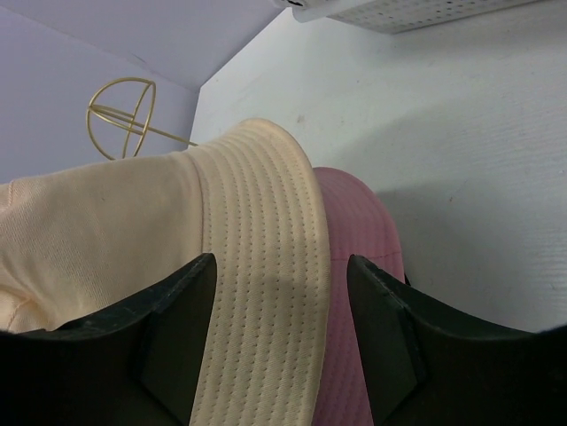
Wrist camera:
- If a robot asked for the item further left, in the camera's view, chose wrongly, which did it take, the pink hat located at (361, 225) or the tan hat located at (91, 234)?
a) the tan hat
b) the pink hat
- b)
- Scanning the image from right to left, would you reach the tan hat located at (91, 234) before or after the gripper?
a) after
b) before
- a)
- Is the pink hat located at (361, 225) inside a full-height crop that spans from the image's right edge to the gripper?
a) yes
b) no
- a)
